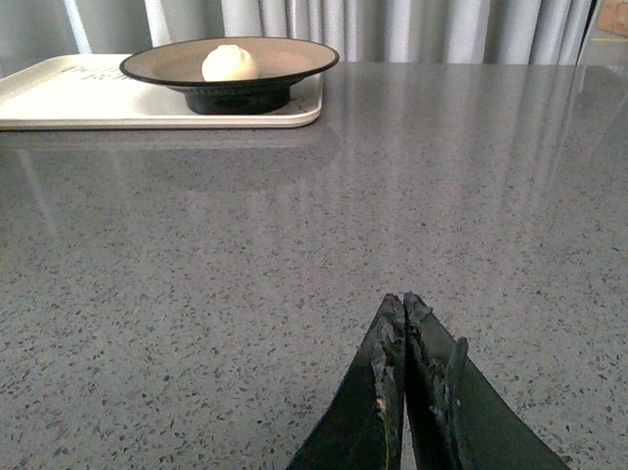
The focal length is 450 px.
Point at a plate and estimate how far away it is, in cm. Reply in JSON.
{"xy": [164, 67], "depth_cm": 49.2}
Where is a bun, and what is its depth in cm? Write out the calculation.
Position in the image: (228, 63)
Edge pixels: (202, 64), (255, 61)
Size in the image = sqrt((255 - 202)^2 + (64 - 61)^2) = 53 px
True size ≈ 5.3 cm
Depth = focal length * true size / size in the image = 450 * 5.3 / 53 = 45.0 cm
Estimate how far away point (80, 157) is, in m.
0.374
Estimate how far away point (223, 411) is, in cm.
17.4
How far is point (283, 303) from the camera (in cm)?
22.7
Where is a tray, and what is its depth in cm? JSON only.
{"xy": [61, 98], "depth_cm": 49.8}
